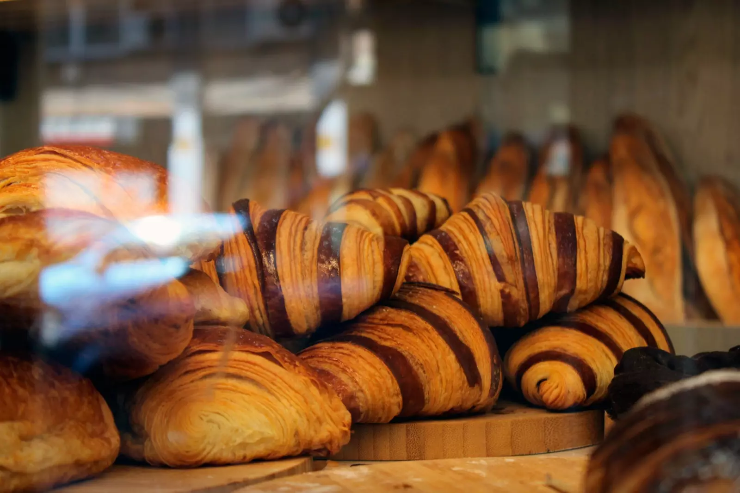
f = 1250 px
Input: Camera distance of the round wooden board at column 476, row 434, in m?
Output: Approximately 0.698 m.
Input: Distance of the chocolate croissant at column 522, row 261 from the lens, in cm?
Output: 74.4 cm.
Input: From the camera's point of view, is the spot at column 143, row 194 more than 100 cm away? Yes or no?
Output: no
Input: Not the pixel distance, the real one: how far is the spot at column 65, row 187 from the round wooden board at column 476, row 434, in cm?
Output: That's roughly 26.3 cm.
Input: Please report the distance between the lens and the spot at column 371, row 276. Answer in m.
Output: Roughly 0.710 m.
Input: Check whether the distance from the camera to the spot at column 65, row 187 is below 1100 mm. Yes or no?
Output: yes
